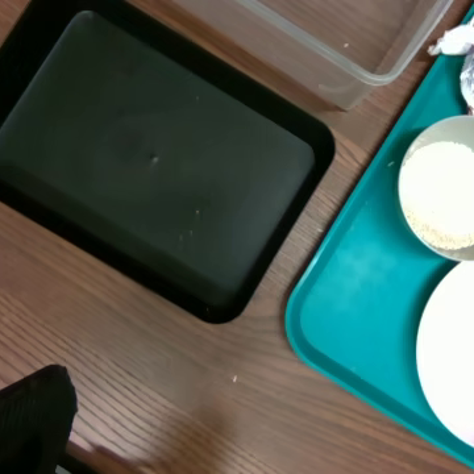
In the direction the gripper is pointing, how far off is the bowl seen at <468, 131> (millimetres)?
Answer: around 295 millimetres
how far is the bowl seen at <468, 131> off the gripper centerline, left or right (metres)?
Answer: right by 0.162 metres
